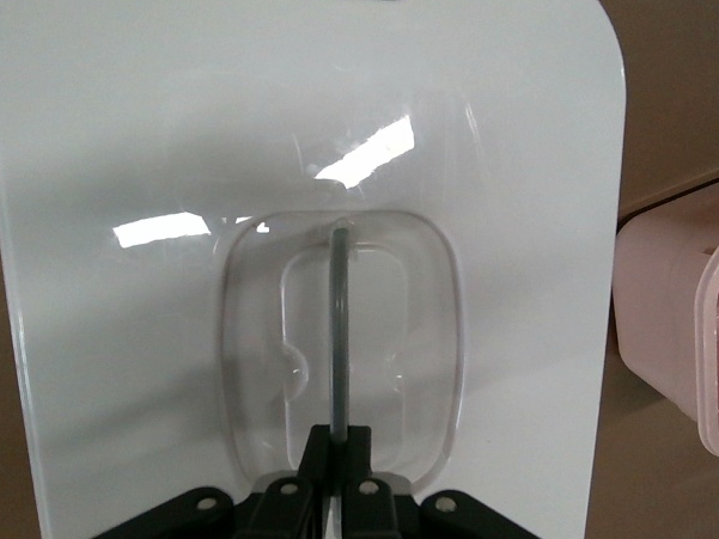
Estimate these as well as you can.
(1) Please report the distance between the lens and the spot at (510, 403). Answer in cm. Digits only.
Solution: 20.6
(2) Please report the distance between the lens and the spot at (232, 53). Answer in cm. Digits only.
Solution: 16.3
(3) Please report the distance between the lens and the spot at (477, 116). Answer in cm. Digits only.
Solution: 18.2
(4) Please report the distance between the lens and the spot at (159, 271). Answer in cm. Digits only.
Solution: 16.8
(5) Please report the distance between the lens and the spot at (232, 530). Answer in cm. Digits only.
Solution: 10.7
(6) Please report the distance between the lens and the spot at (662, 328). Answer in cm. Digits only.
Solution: 41.3
